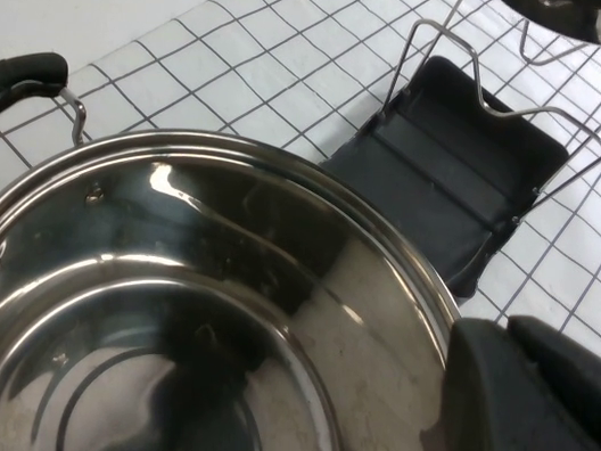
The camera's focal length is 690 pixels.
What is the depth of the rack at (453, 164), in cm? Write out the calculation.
Actual size: about 16.7 cm
Edges: (395, 68), (535, 208)
Size in pixels = sqrt((535 - 395)^2 + (208 - 68)^2) = 198 px
Depth = focal length * actual size / size in pixels = 690 * 16.7 / 198 = 58.2 cm
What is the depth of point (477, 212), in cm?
52.3
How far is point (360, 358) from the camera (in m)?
0.353
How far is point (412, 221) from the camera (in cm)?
50.3
